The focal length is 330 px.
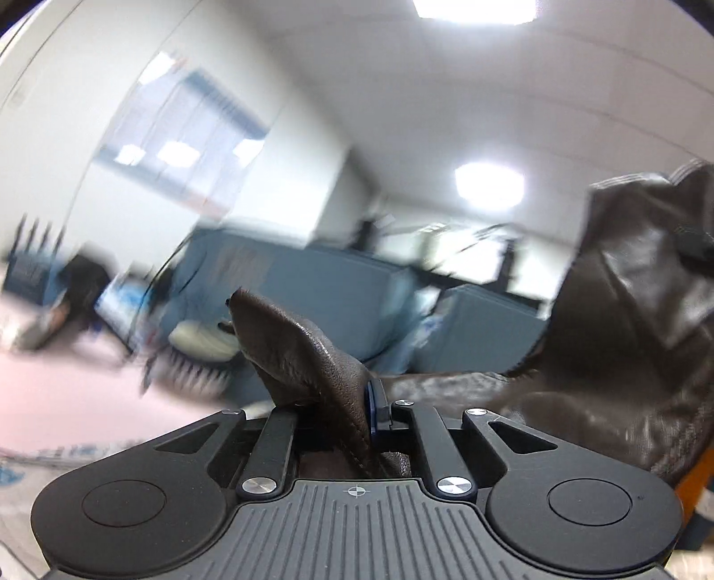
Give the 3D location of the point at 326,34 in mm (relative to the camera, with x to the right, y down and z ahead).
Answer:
(-241, -2010, 1840)

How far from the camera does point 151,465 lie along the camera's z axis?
2.39 inches

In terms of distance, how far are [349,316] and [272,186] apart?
277.7cm

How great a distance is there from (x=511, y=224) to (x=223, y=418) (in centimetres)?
449.3

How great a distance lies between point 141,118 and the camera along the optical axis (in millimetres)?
1609

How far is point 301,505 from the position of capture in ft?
0.183

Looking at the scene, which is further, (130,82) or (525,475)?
(130,82)

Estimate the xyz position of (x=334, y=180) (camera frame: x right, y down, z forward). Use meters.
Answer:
(-0.271, -1.423, 3.550)

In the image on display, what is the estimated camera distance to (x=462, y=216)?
424.3 cm

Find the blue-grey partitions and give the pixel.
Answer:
(321, 294)

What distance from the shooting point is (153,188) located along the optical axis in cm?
191.2

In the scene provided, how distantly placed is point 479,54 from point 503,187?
179.1 cm

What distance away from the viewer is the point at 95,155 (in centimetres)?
143.9

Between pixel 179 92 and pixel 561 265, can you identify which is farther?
pixel 561 265

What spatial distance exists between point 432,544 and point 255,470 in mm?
41

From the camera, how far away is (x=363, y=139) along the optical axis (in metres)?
3.358

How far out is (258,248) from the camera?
1.587 feet

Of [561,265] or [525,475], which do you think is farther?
[561,265]
